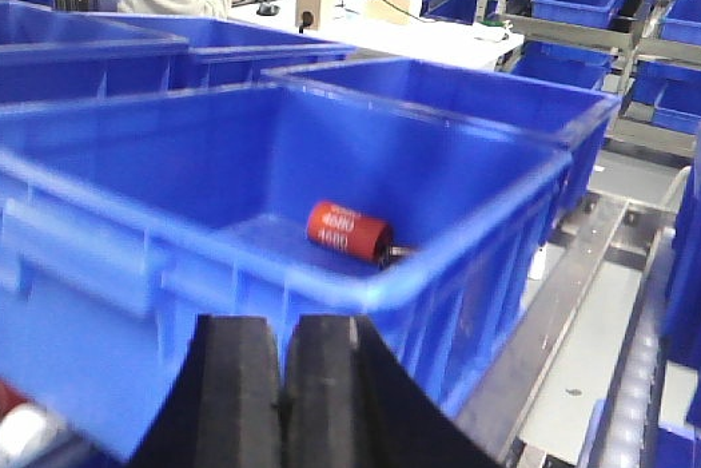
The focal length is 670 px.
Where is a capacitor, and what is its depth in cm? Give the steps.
Location: (346, 230)
Edge pixels: (349, 256), (364, 214)
Apparent size = √((364 - 349)² + (256 - 214)²) = 45 px
Real size ≈ 4.7 cm
Distance = focal length · real size / apparent size = 670 · 4.7 / 45 = 70.0 cm
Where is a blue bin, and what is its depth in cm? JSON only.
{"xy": [80, 353], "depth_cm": 36.2}
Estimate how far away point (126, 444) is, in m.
0.36
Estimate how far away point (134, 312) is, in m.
0.31
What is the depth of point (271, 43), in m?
1.25
